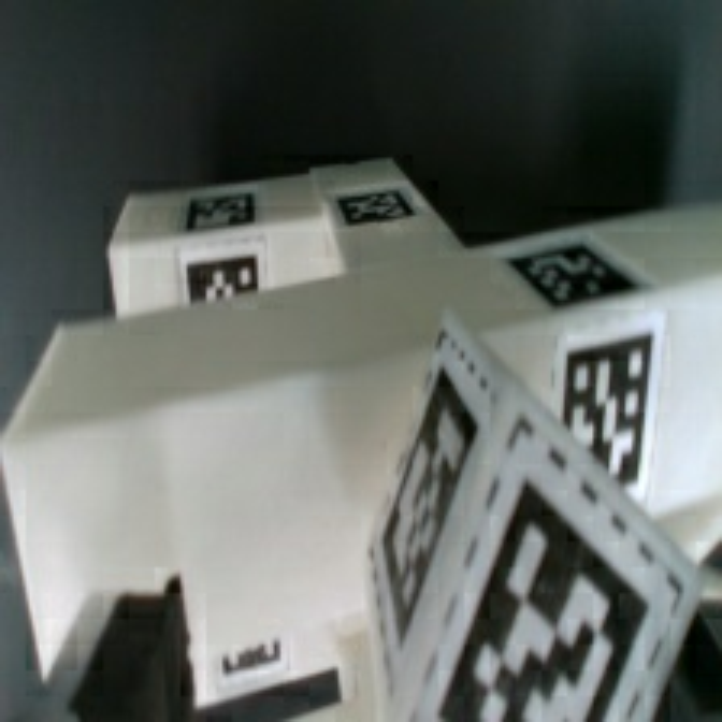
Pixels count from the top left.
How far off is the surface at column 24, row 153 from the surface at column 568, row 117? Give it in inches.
about 7.9 inches

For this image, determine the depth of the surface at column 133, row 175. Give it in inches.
about 7.4 inches

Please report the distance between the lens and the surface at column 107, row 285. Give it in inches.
about 7.8 inches

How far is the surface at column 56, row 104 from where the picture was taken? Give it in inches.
about 7.2 inches

